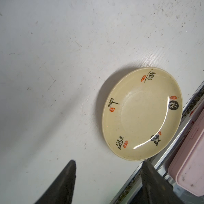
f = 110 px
Input: Seen from the camera, which is farther off, the spot at [149, 149] or the spot at [79, 66]? Answer in a sentence.
Output: It's the spot at [149, 149].
Input: Estimate the distance between the camera and the spot at [145, 138]. Tell me briefly.
Output: Estimated at 0.211 m.
Input: Is the spot at [20, 182] in excess of 0.4 m from the lens?
Output: no
